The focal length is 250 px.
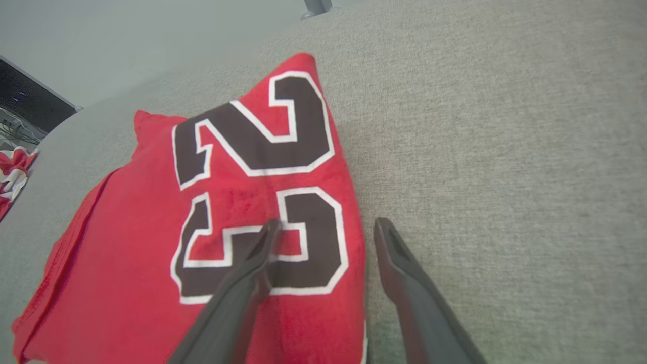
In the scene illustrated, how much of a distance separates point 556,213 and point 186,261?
145 millimetres

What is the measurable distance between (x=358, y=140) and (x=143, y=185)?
0.133m

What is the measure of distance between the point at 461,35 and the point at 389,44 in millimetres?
48

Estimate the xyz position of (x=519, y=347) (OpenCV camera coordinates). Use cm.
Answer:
(6.6, 4.9, 8.1)

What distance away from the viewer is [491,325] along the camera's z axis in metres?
0.086

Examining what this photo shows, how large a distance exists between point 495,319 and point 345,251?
2.28 inches

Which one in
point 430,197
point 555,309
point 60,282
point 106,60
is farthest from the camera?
point 106,60

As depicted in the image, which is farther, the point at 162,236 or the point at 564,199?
the point at 162,236

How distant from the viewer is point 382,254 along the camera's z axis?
0.292 feet

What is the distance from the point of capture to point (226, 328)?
6.2cm

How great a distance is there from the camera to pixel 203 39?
63.0 cm

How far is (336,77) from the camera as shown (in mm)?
182

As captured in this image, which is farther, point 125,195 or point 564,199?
point 125,195

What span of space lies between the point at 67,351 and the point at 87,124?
38.7 cm

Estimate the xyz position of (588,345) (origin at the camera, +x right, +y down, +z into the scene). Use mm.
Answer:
(85, 46, 74)

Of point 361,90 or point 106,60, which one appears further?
point 106,60

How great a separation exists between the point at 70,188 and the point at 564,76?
422 mm

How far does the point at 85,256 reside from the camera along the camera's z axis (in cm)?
14.7

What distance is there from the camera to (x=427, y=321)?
6.3 cm

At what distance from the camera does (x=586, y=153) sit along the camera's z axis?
9.9 cm

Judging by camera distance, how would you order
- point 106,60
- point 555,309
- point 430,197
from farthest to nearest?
1. point 106,60
2. point 430,197
3. point 555,309

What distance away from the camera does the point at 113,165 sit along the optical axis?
0.245m

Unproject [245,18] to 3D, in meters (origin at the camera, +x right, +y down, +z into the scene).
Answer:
(-0.182, -0.432, 0.574)
